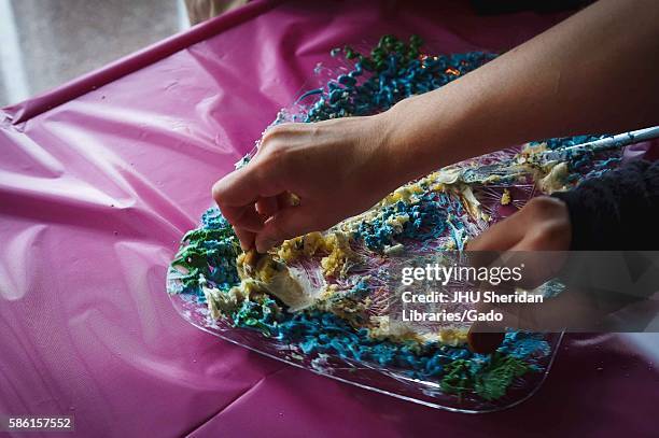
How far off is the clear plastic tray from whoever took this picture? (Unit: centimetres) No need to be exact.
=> Around 78 centimeters.
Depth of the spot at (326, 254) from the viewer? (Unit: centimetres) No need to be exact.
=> Close to 85 centimeters.
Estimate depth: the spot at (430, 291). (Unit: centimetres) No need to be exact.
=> Roughly 81 centimeters from the viewpoint.
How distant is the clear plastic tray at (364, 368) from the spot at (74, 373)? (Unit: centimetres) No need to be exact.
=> Looks like 22 centimeters.
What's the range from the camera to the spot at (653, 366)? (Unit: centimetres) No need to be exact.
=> Roughly 78 centimeters.
